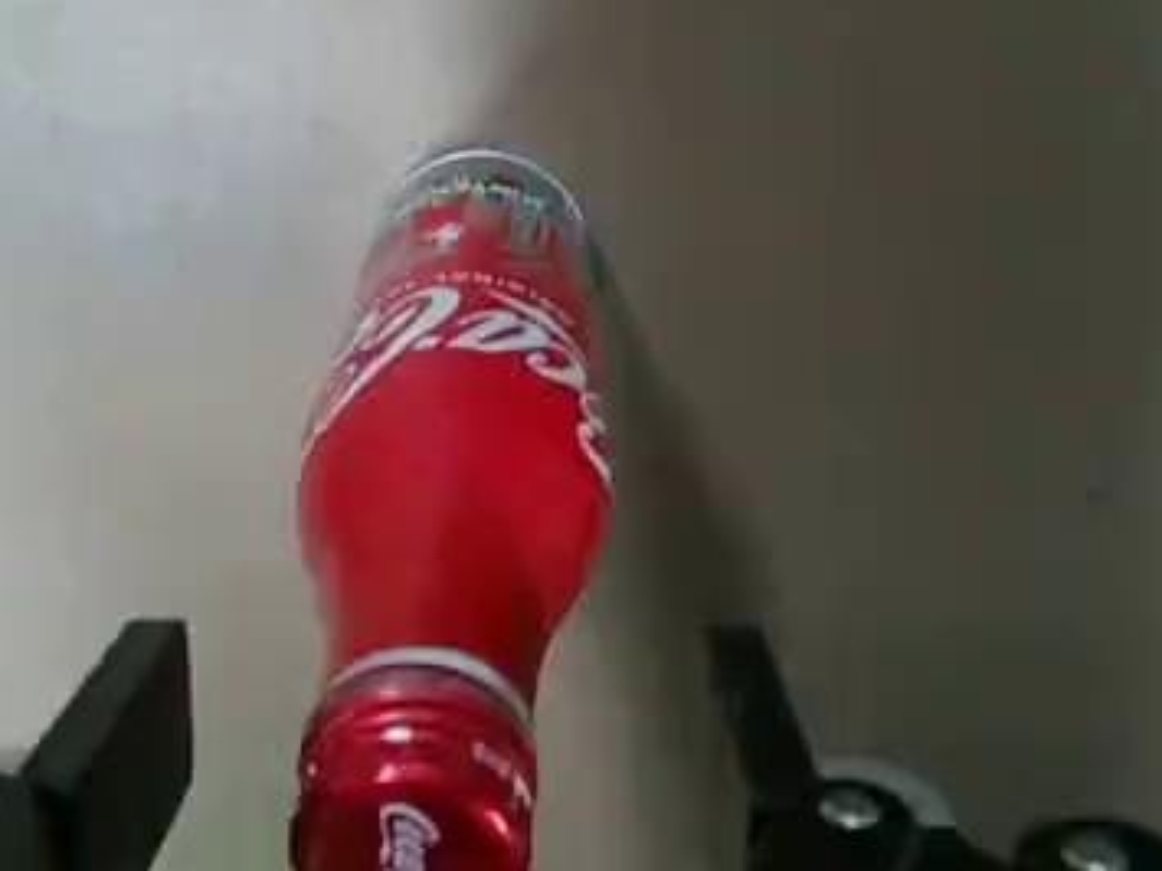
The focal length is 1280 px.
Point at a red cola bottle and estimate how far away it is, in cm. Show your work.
Position in the image: (456, 476)
Edge pixels: (301, 542), (596, 548)
Apparent size = √((596 − 301)² + (548 − 542)²) = 295 px
Actual size ≈ 4.6 cm
Distance = focal length × actual size ÷ apparent size = 1280 × 4.6 ÷ 295 = 20.0 cm
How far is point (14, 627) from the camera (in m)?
0.358
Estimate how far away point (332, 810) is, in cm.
14.3
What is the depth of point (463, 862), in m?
0.141
